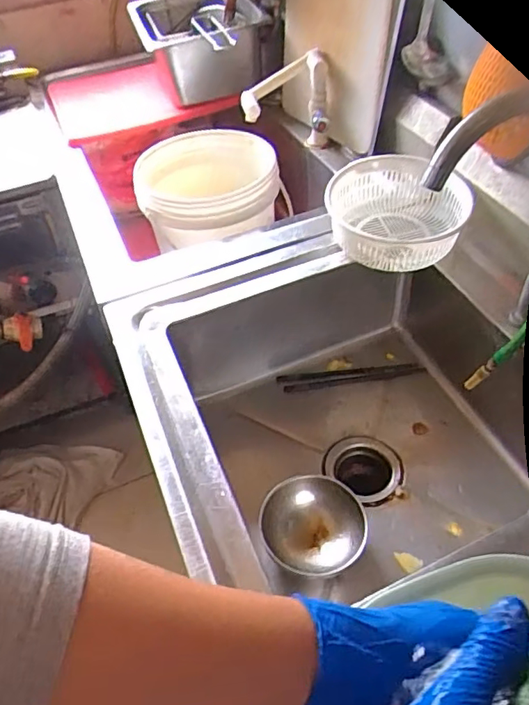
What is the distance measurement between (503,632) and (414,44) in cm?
80.2

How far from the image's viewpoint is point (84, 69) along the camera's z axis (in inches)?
68.19

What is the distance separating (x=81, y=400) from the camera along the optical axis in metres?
1.550

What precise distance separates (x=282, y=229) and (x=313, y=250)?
3.24 inches

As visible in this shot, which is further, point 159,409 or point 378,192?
point 378,192

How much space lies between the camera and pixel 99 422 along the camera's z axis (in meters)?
1.565

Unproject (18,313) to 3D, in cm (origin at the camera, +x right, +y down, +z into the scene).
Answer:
(-57.2, -9.1, 128.6)

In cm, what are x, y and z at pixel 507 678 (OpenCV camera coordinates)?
(11.0, 14.8, 25.1)

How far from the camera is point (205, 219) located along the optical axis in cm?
98.8

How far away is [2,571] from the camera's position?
225 mm

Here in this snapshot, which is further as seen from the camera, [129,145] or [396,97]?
[129,145]

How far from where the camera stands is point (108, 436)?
157.8cm

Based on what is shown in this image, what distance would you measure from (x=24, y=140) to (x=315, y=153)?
2.160ft

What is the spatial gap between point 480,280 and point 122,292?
0.569 m

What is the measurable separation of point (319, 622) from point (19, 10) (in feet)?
6.138

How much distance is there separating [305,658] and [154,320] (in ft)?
1.987

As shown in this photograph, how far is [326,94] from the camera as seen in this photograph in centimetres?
114.1

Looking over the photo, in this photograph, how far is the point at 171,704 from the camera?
249 mm

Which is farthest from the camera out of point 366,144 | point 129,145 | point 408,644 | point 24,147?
point 129,145

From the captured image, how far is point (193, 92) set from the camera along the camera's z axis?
4.368 ft

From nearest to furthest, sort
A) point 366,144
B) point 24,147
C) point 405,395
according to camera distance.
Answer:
point 405,395 → point 366,144 → point 24,147

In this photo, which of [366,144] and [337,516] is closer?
[337,516]

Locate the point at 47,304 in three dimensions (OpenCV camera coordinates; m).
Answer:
(-0.512, -0.114, 1.308)
